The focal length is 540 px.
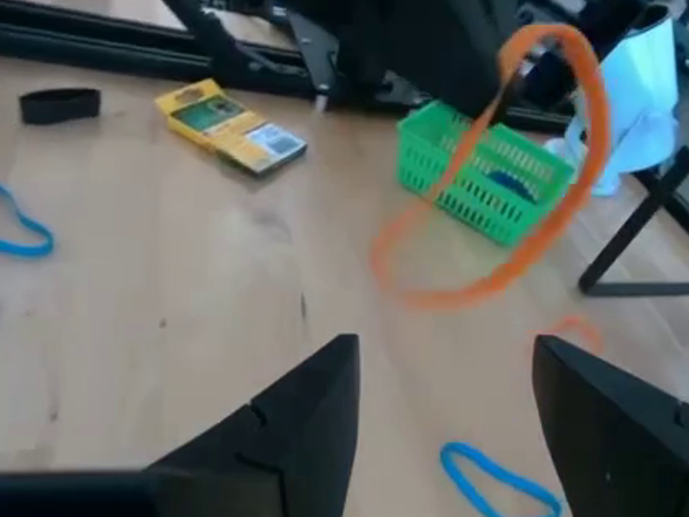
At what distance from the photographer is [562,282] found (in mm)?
463

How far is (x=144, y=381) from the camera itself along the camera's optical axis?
12.00 inches

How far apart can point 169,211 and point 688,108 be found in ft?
12.650

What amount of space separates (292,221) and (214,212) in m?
0.058

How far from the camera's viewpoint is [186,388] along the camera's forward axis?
0.308 meters

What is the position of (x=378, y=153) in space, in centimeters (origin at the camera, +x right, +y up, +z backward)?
(3.5, 10.5, -53.9)

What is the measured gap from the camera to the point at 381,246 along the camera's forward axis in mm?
438

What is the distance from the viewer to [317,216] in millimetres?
444

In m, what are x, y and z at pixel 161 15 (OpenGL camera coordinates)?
(-0.197, 0.264, -0.613)

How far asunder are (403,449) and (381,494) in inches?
1.20

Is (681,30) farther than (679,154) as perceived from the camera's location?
Yes

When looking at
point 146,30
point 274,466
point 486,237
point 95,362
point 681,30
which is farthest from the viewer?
point 681,30

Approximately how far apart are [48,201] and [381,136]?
1.020 ft

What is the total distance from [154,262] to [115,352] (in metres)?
0.073

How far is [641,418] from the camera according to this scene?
0.066m

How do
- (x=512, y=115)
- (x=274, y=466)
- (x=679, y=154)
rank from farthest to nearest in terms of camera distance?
1. (x=512, y=115)
2. (x=679, y=154)
3. (x=274, y=466)

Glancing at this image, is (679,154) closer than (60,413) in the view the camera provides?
No

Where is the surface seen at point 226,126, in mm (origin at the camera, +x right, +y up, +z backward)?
(-101, 114, -484)

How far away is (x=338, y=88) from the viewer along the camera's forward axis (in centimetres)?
56.6

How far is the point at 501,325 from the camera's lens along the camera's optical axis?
404 mm

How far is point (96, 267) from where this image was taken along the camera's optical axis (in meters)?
0.354

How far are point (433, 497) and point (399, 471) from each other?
0.023 metres

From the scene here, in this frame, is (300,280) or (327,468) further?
(300,280)
